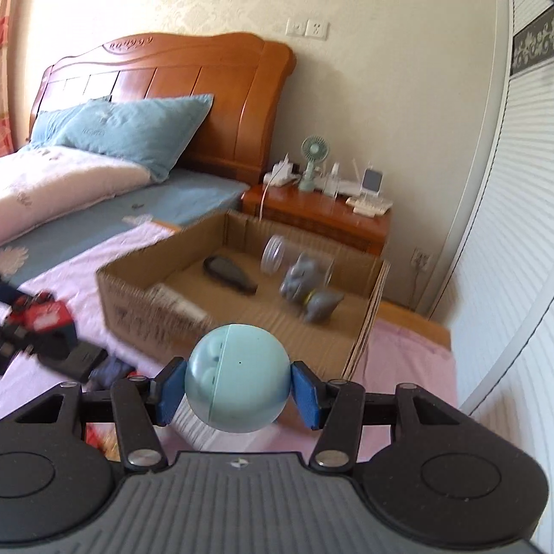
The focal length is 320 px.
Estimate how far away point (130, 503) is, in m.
0.04
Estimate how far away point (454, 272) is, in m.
1.04
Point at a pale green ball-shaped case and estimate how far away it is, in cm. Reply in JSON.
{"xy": [237, 379], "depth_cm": 11.5}
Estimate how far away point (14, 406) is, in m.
0.23
